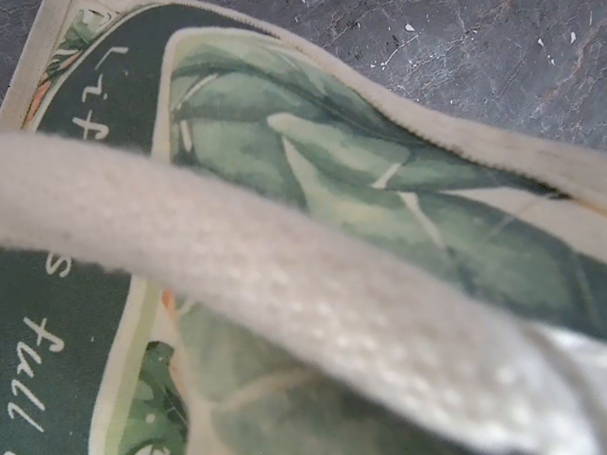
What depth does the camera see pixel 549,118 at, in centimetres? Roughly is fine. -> 48
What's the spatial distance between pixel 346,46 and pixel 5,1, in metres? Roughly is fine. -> 0.25
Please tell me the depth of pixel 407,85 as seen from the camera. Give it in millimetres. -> 388
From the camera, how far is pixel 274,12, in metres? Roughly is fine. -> 0.32
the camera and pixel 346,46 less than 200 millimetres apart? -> no
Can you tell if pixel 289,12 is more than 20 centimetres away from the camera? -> yes
